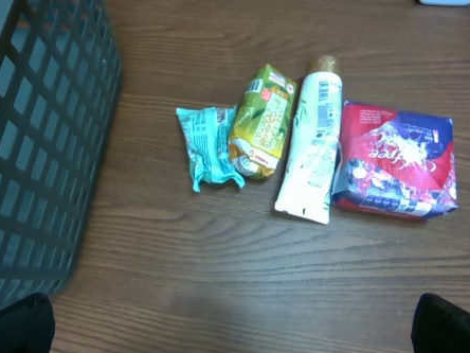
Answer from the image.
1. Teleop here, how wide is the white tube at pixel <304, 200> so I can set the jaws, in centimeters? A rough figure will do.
6 centimeters
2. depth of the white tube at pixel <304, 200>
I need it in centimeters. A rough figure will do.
41 centimeters
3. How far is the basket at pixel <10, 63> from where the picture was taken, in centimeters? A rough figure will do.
23 centimeters
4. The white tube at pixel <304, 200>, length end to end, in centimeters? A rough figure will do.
18 centimeters
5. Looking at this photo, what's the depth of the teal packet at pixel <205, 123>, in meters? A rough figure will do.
0.44 meters
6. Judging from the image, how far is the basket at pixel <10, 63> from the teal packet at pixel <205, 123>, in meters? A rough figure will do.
0.25 meters
